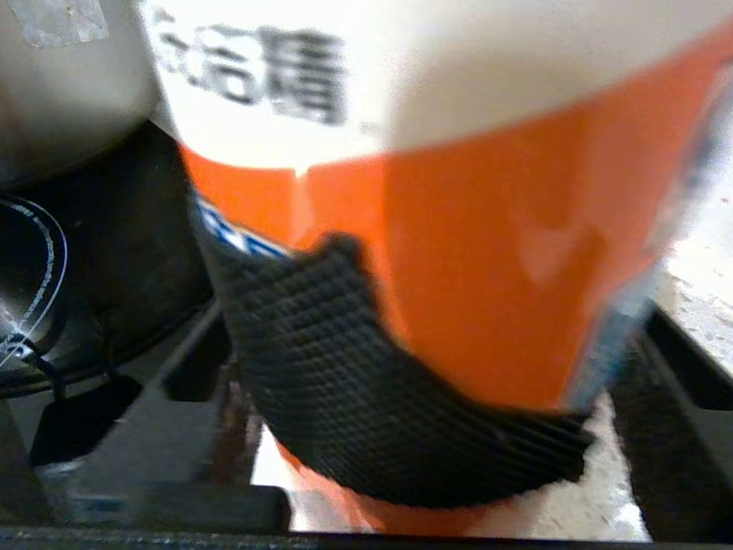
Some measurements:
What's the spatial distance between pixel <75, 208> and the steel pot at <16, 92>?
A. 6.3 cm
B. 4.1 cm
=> A.
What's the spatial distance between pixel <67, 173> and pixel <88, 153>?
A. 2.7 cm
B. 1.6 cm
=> B.
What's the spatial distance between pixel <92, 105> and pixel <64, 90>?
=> 1.8 cm
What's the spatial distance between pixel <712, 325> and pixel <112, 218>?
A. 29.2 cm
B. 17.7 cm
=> A.
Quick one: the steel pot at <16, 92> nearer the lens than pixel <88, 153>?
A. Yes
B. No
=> A.
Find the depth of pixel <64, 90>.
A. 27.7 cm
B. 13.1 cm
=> A.
